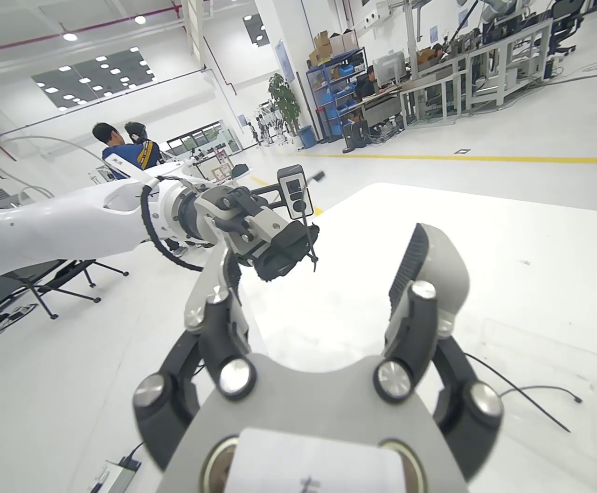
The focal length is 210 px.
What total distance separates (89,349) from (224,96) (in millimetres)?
6115

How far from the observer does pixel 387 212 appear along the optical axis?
0.599 metres

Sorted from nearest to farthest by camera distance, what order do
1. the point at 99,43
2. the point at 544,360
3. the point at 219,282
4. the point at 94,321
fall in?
the point at 219,282, the point at 544,360, the point at 94,321, the point at 99,43

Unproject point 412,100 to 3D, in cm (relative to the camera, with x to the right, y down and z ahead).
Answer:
(174.2, -237.0, 378.7)

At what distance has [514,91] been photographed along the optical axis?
9.673 feet

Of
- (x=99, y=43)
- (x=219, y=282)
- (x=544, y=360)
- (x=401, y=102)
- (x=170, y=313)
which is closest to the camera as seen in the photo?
(x=219, y=282)

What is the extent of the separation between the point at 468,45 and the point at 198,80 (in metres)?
5.858

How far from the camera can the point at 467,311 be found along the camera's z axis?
0.306 metres

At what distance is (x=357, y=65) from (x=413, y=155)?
272.5cm

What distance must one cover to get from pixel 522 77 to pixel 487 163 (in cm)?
247.0

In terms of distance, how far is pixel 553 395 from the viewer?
0.692 ft

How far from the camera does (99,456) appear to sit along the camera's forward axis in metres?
0.982

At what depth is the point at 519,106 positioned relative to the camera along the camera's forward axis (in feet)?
9.091

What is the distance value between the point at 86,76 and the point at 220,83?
2.712 meters

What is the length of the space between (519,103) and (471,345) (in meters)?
4.099

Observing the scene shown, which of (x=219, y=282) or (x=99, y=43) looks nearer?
(x=219, y=282)

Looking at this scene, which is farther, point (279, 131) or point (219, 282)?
point (279, 131)

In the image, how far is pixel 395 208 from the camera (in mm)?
600

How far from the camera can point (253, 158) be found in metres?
5.704

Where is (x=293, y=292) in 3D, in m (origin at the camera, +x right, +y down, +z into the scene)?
(-0.053, 0.139, 0.464)

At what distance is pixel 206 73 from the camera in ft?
17.616

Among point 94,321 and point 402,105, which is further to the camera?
point 402,105

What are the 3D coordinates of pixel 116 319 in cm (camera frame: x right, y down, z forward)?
(-190.7, 84.9, 198.4)
